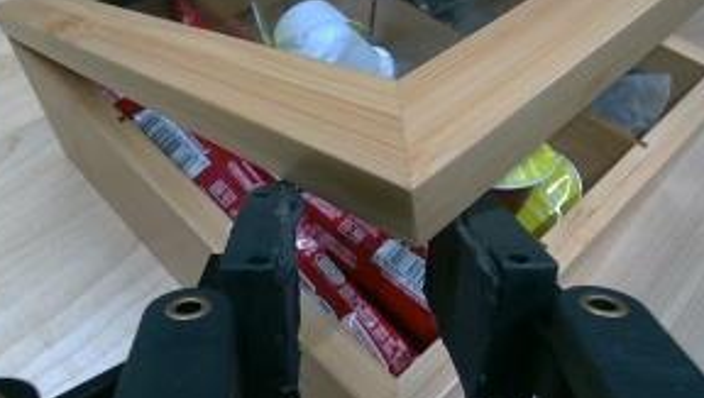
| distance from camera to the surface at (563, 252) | 0.17 metres |
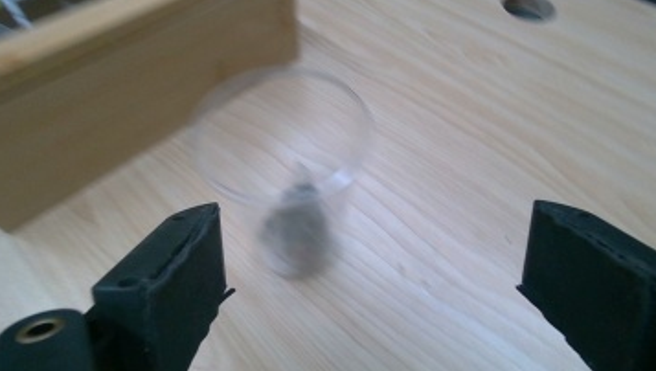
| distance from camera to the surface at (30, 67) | 0.19 metres |
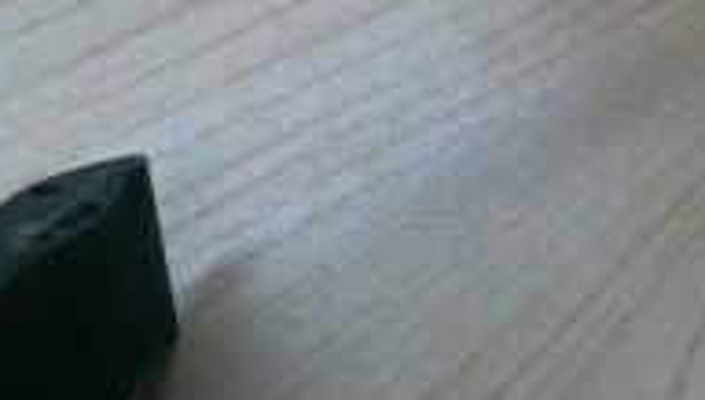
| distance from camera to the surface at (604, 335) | 0.09 metres |
